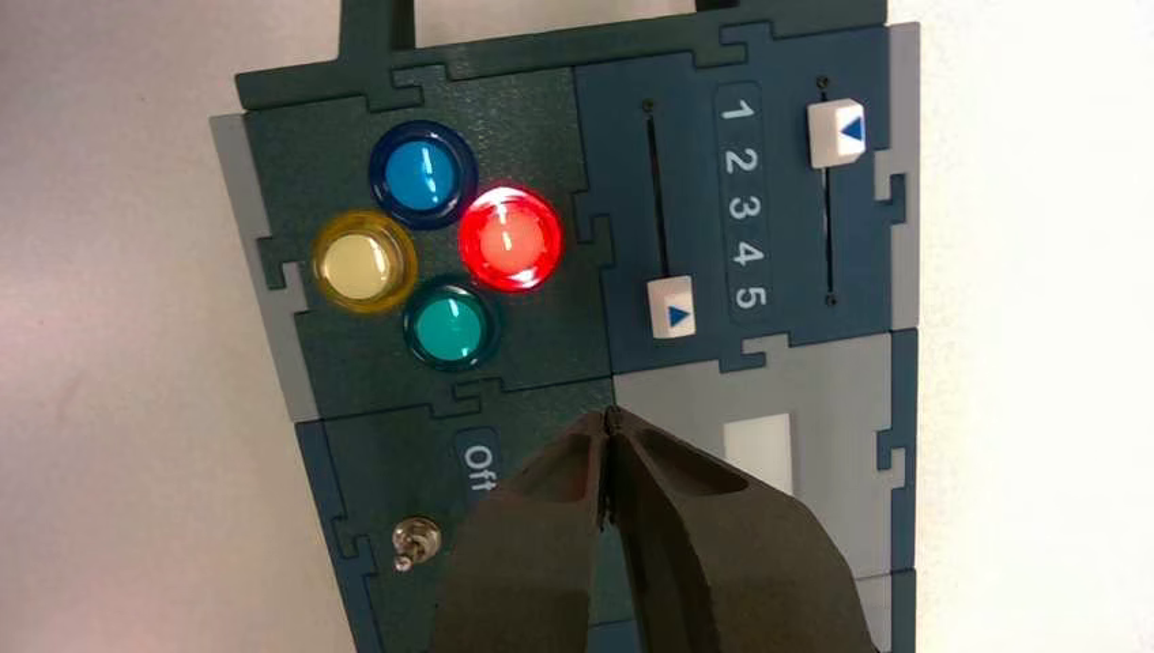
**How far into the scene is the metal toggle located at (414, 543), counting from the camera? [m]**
0.209 metres.

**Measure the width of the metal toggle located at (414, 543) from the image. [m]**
0.017 metres.

